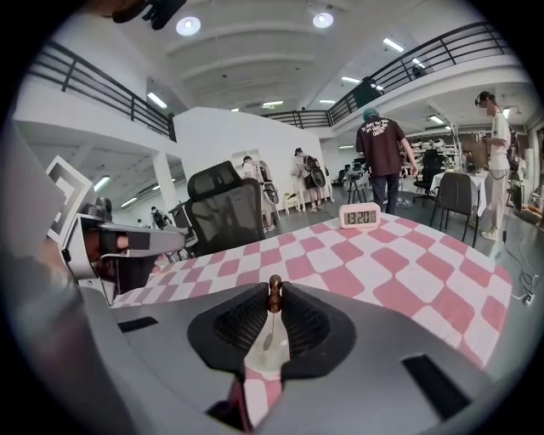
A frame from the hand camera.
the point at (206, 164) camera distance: 3.04 m.
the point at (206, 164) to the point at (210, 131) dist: 0.92 m.
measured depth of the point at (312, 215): 3.10 m.
